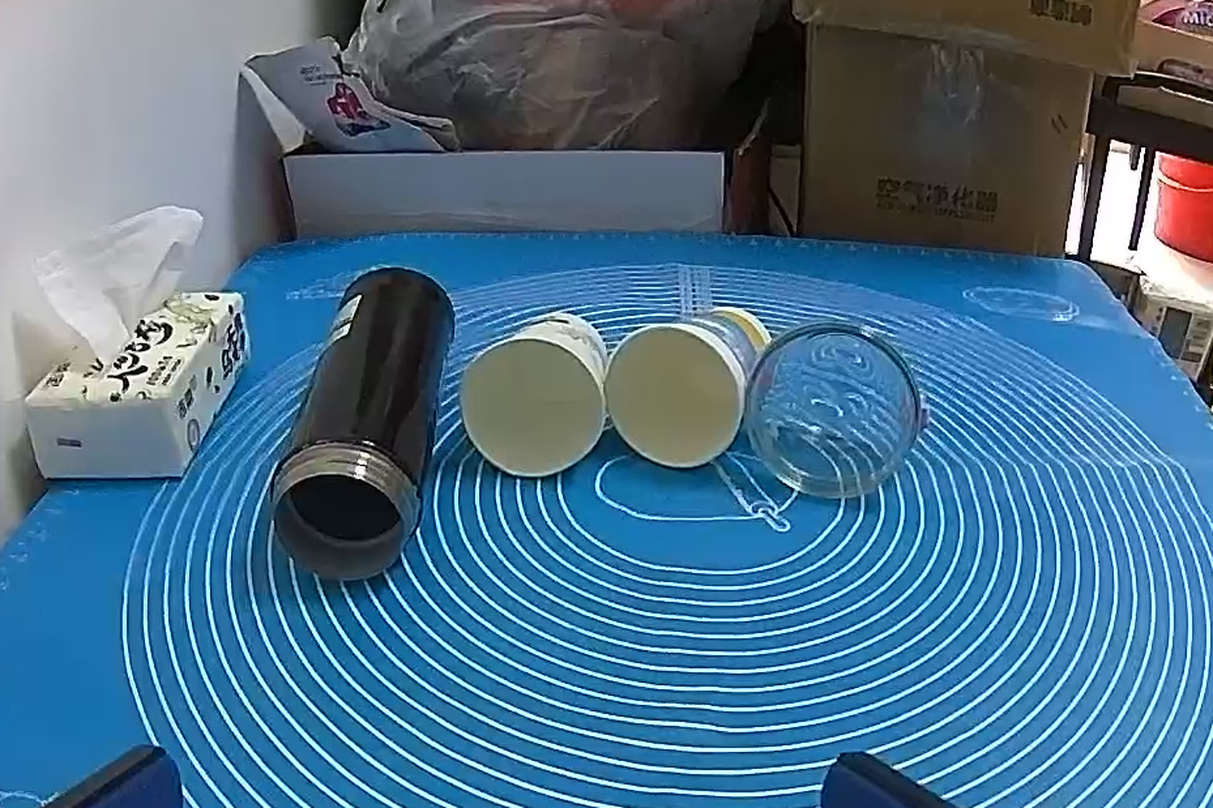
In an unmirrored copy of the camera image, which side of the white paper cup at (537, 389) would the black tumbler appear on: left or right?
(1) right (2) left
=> (2) left
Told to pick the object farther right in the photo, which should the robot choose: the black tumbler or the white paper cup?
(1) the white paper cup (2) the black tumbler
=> (1) the white paper cup
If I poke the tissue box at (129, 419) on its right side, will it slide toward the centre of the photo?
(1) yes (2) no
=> (2) no
